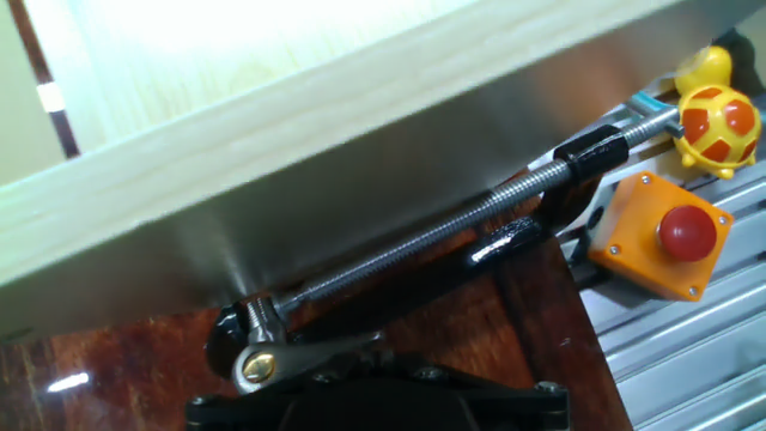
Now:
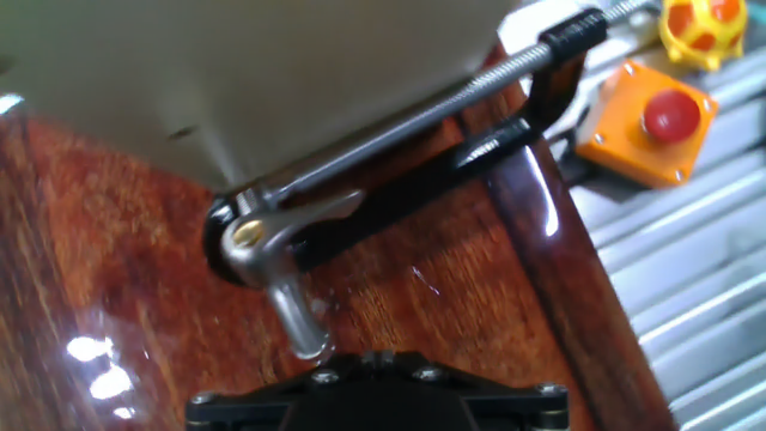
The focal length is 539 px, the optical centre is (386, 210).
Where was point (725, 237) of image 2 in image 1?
[735, 348]
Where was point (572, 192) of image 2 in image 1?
[582, 294]
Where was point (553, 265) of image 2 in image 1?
[560, 368]
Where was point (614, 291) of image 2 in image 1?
[620, 399]
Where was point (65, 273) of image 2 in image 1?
[57, 351]
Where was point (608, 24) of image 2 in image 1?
[629, 146]
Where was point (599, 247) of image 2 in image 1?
[606, 352]
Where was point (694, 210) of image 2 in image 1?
[704, 318]
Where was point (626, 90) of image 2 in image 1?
[641, 199]
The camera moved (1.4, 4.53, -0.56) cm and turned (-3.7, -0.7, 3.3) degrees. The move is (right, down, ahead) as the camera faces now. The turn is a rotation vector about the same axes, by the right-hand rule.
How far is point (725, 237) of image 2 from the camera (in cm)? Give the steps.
Same point in image 1: (735, 348)
Lens distortion: small
Corrected for the turn = (735, 348) rotated by (3.7, 0.7, -3.3) degrees = (746, 292)
Shift in y = 292 − 237 = 55 px
Pixels from centre = 292 − 210 = 82 px
Depth = (focal length × move down − pixels from centre × move ahead) / shift = (539 × 4.53 − 82 × (-0.56)) / 55 = (2441.67 − (-45.92)) / 55 = 2487.59 / 55 = 45.2 cm
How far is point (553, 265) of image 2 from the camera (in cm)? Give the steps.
Same point in image 1: (560, 368)
Lens distortion: small
Corrected for the turn = (560, 368) rotated by (3.7, 0.7, -3.3) degrees = (572, 321)
Shift in y = 321 − 265 = 56 px
Pixels from centre = 321 − 210 = 111 px
Depth = (focal length × move down − pixels from centre × move ahead) / shift = (539 × 4.53 − 111 × (-0.56)) / 56 = (2441.67 − (-62.16)) / 56 = 2503.83 / 56 = 44.7 cm
